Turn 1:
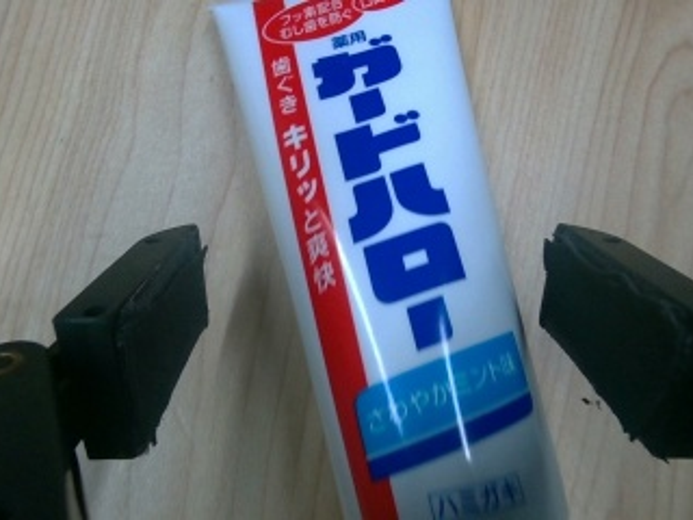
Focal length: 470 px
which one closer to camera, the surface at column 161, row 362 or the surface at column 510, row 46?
the surface at column 161, row 362
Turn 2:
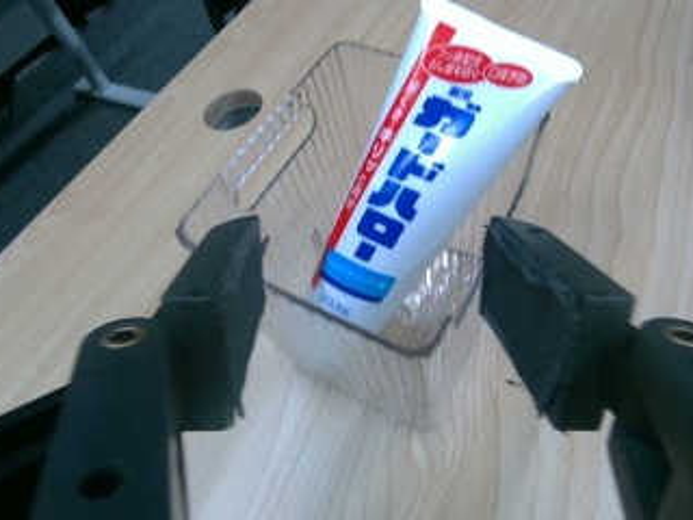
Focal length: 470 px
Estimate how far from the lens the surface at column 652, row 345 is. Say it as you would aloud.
seven centimetres
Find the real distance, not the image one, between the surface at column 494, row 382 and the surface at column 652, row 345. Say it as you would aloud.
sixteen centimetres
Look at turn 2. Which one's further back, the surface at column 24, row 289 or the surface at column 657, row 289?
the surface at column 24, row 289
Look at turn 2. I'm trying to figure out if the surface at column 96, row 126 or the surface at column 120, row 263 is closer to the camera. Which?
the surface at column 120, row 263
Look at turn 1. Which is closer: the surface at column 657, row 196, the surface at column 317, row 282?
the surface at column 317, row 282
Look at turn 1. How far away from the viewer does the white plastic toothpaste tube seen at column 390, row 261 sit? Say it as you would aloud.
nine centimetres
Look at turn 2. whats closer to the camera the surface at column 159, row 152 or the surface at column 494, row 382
the surface at column 494, row 382
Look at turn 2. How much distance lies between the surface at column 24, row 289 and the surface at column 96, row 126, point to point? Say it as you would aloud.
one hundred fifty-three centimetres
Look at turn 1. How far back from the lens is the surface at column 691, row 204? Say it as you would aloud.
twelve centimetres
